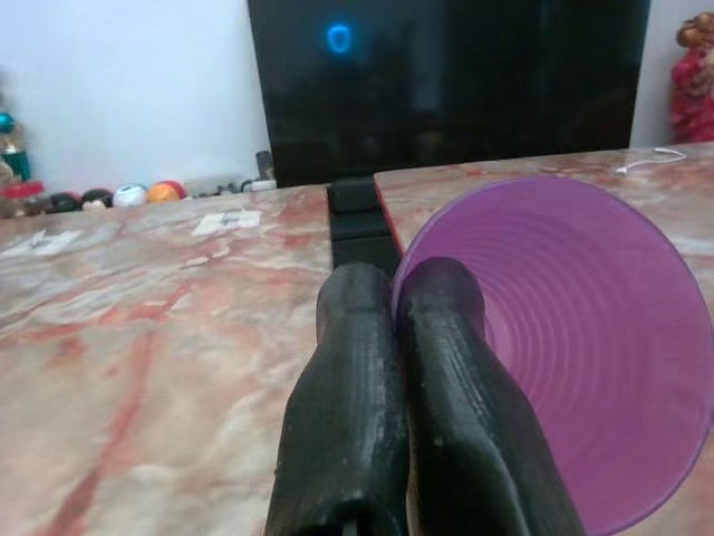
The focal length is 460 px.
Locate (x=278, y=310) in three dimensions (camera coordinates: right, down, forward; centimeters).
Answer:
(-8.2, 4.2, 44.2)

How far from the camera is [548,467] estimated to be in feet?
0.193

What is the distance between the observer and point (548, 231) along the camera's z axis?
4.74 inches

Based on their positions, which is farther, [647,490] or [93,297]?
[93,297]

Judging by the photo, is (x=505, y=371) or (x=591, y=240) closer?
(x=505, y=371)

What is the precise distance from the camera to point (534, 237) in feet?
0.409

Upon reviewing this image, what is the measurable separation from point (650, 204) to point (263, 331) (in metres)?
0.577

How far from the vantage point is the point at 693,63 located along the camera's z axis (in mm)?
1280

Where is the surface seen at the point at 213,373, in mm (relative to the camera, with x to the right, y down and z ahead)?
(-116, 82, 350)

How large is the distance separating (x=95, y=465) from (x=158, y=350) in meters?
0.129

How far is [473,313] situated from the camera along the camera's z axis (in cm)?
8.4

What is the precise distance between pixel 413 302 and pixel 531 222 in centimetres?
5.3

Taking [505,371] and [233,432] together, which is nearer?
[505,371]

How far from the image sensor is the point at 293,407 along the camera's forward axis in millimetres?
67

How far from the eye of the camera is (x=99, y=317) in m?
0.456

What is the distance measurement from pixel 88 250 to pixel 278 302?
395 mm

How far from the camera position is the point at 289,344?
0.383 meters
